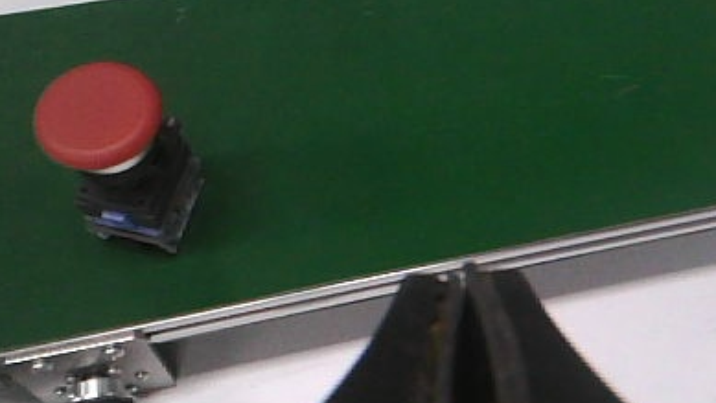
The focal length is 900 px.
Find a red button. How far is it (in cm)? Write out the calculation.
Pixel: (98, 115)
Edge pixels: (98, 63), (98, 170)
Apparent size = 170 - 63 = 107 px
True size ~ 3.6 cm
Depth = focal length * true size / apparent size = 900 * 3.6 / 107 = 30.3 cm
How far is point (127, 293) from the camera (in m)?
0.328
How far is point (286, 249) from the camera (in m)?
0.340
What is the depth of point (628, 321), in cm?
40.6
